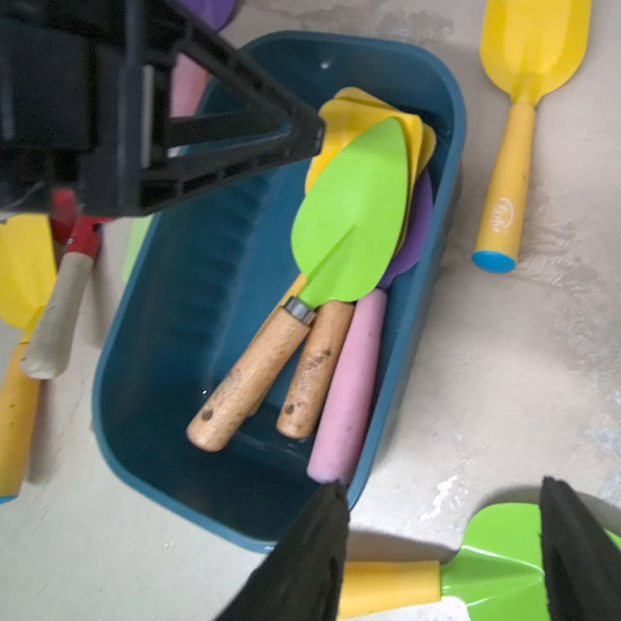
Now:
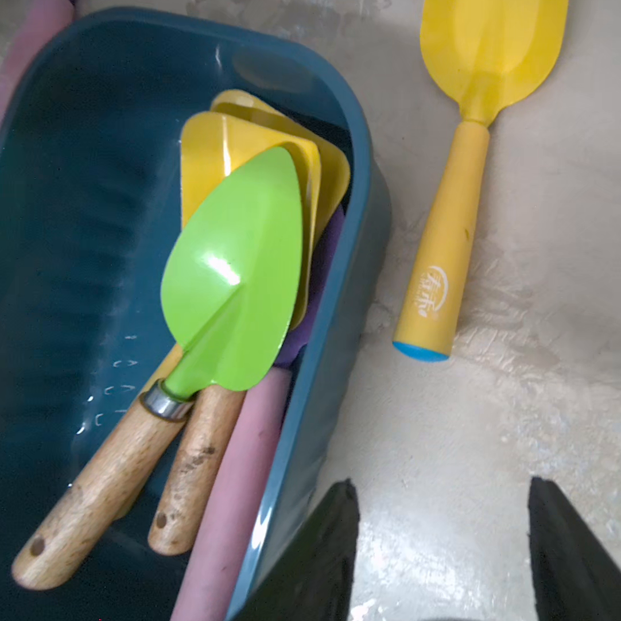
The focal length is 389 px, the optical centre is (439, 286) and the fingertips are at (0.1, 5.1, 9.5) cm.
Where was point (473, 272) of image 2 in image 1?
[527, 214]
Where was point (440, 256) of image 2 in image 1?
[507, 192]
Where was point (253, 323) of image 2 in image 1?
[363, 253]
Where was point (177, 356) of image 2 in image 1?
[303, 282]
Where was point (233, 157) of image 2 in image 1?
[351, 131]
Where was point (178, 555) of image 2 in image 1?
[300, 438]
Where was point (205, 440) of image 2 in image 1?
[325, 344]
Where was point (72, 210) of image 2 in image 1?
[227, 181]
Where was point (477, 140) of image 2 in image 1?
[527, 115]
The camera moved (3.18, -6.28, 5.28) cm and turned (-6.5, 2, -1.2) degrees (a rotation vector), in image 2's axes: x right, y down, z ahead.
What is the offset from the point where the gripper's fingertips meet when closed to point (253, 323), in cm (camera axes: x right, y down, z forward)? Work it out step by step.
Same point in image 1: (363, 253)
Lens distortion: small
Corrected for the turn = (363, 253) rotated by (6.5, -2, 1.2) degrees = (349, 206)
Parallax in y = 206 - 323 = -117 px
Pixels from centre = 206 - 286 = -80 px
Depth = (focal length * move down - pixels from centre * move ahead) / parallax = (389 * (-6.28) - (-80) * 5.28) / (-117) = (-2442.92 - (-422.4)) / (-117) = -2020.52 / (-117) = 17.3 cm
Right of the camera = (x - centre x) * depth / focal length = (253 - 439) * 17.3 / 389 = -8.3 cm
Down from the camera = (y - centre y) * depth / focal length = (323 - 286) * 17.3 / 389 = 1.6 cm
From the fingertips = (right, down, depth) - fingertips = (-8.3, 1.6, 17.3) - (0.1, 5.1, 9.5) = (-8.4, -3.5, 7.8) cm
Between the fingers? no
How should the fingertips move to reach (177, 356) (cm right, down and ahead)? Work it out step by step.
Same point in image 1: (303, 282)
Lens distortion: small
Corrected for the turn = (303, 282) rotated by (6.5, -2, 1.2) degrees = (287, 234)
Parallax in y = 234 - 356 = -122 px
Pixels from centre = 234 - 286 = -52 px
Depth = (focal length * move down - pixels from centre * move ahead) / parallax = (389 * (-6.28) - (-52) * 5.28) / (-122) = (-2442.92 - (-274.56)) / (-122) = -2168.36 / (-122) = 17.8 cm
Right of the camera: about -12.1 cm
Down from the camera: about 3.0 cm
From the fingertips = (right, down, depth) - fingertips = (-12.1, 3.0, 17.8) - (0.1, 5.1, 9.5) = (-12.2, -2.1, 8.3) cm
Between the fingers? no
